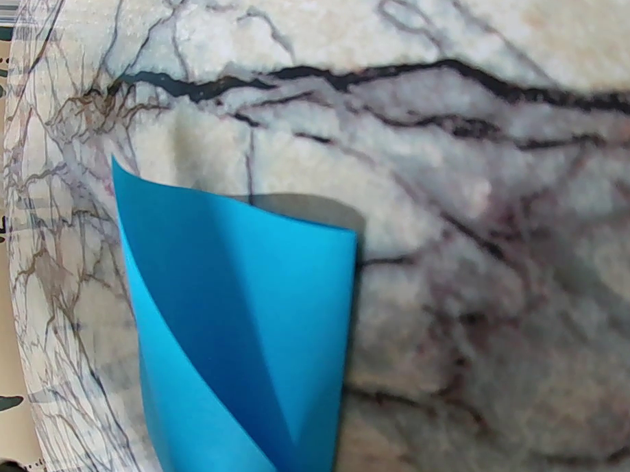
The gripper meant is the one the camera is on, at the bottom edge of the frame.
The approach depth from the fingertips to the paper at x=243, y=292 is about 0.022 metres.
